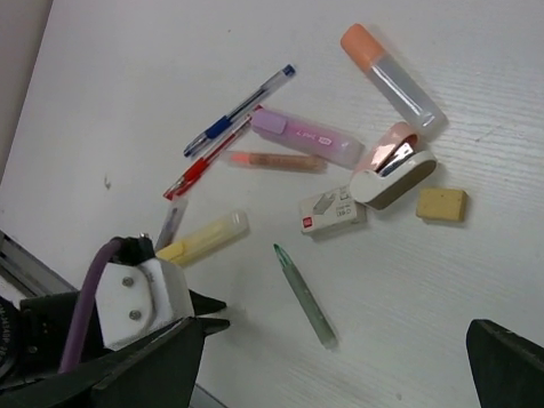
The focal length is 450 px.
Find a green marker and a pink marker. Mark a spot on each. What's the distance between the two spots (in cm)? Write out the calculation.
Green marker: pixel (309, 305), depth ≈ 37.6 cm
Pink marker: pixel (304, 135), depth ≈ 38.7 cm
Difference across the image ≈ 14.5 cm
Depth difference = 38.7 − 37.6 = 1.1 cm
Straight-line distance = √(difference across the image² + depth difference²) = √(14.5² + 1.1²) = 14.5 cm
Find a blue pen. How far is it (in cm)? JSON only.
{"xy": [223, 124], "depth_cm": 45.0}
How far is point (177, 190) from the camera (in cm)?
47.8
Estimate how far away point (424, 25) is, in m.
0.354
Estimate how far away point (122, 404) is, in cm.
9.8
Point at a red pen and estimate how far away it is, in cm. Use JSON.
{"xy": [200, 166], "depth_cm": 46.1}
